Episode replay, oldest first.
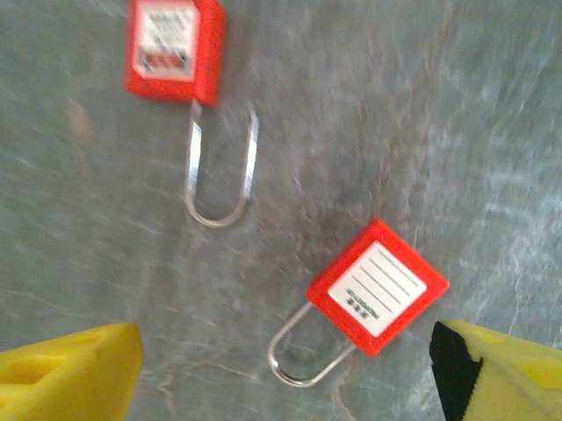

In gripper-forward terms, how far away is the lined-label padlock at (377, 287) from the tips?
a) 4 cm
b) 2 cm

a

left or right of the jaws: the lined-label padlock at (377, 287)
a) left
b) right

b

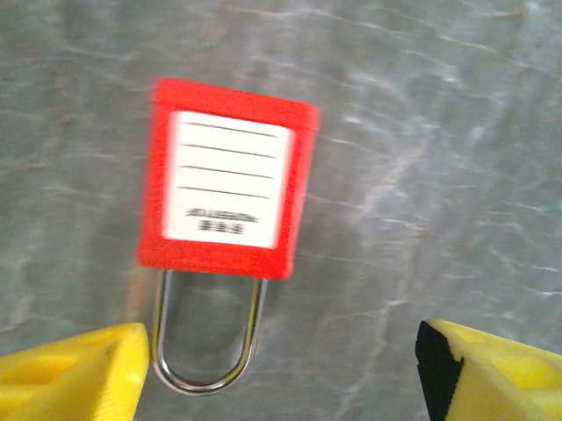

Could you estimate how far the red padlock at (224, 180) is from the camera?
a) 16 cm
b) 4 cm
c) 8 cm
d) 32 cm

c

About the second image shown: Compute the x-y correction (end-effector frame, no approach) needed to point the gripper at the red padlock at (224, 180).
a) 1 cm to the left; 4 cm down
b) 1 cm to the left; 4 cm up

b

